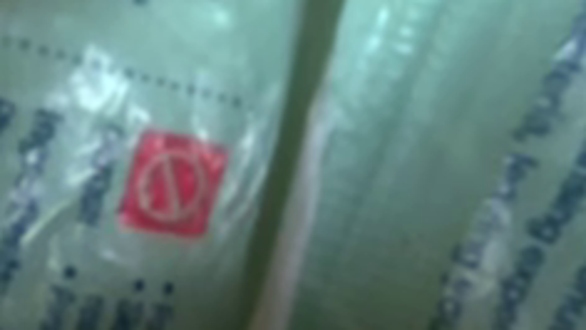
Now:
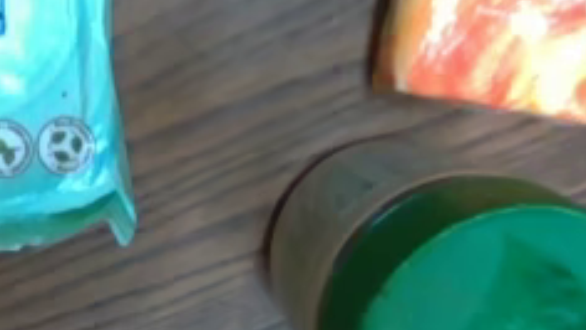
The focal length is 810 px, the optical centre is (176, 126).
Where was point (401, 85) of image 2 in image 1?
out of view
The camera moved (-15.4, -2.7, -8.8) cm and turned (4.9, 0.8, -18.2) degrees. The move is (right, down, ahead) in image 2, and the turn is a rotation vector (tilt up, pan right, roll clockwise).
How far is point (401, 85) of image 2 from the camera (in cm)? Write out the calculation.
Same point in image 1: out of view, so can't triangulate
Depth by eye ≈ 20.1 cm
